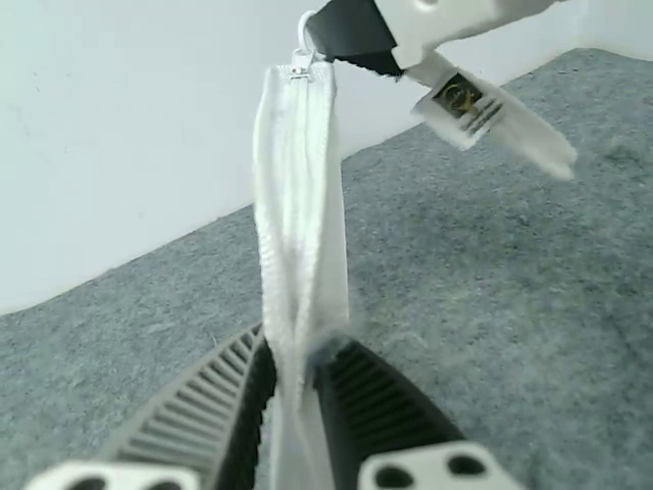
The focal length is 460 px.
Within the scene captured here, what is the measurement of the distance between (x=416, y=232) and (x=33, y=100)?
32.1cm

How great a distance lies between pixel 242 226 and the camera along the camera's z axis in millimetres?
425

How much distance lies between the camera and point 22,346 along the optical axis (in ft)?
1.24

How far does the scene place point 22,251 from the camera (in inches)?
16.49

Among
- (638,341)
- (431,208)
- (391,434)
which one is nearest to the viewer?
(391,434)

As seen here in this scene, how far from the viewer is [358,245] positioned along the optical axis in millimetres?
368

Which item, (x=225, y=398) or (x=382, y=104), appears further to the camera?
(x=382, y=104)

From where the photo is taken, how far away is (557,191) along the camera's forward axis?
36.1 centimetres

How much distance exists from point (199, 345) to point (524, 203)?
26.9 centimetres

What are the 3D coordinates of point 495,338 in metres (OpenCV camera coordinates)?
(0.104, 0.054, 0.283)

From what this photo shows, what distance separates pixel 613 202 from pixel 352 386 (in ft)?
1.06

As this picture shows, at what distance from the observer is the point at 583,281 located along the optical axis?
297 millimetres

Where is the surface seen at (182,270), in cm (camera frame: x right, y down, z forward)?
(-12.4, 1.8, 40.0)

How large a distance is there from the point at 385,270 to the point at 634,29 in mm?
434

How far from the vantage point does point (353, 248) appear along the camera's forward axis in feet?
1.20

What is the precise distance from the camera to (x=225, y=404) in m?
0.09

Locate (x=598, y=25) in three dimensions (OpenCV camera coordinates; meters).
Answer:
(0.321, -0.264, 0.540)

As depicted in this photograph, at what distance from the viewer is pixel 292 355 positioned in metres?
0.12

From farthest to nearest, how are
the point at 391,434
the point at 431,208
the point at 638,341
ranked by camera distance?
the point at 431,208, the point at 638,341, the point at 391,434

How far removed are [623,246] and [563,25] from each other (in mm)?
364

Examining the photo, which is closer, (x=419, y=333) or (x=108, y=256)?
(x=419, y=333)

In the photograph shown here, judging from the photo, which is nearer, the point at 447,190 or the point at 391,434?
the point at 391,434

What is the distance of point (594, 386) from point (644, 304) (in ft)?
0.22
